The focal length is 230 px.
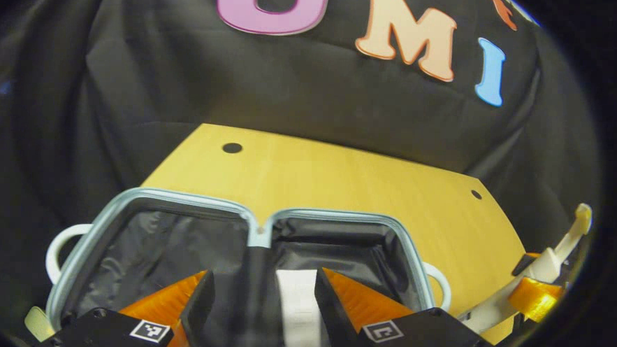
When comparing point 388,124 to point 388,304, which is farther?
point 388,124

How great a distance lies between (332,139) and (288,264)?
0.496 m

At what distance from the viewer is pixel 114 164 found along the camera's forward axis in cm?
60.0

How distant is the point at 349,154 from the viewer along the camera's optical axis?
0.673 metres

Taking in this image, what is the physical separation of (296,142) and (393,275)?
49.1 cm

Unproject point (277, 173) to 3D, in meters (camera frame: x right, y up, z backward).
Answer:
(-0.071, 0.001, -0.516)

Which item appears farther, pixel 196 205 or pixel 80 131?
pixel 80 131

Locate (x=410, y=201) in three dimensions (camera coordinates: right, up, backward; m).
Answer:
(0.268, -0.079, -0.535)

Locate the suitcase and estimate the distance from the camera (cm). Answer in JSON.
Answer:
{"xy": [155, 255], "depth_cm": 22.6}

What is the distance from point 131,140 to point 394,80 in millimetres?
896

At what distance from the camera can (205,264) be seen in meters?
0.238

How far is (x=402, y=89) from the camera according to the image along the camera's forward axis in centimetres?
57.9

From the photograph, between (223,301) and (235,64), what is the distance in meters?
0.590

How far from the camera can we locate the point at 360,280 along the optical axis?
11.63 inches

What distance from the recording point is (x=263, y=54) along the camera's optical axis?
0.493 m

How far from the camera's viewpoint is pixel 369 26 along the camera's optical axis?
0.447 metres

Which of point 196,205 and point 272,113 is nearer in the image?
point 196,205

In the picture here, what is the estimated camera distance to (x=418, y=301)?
0.751 ft
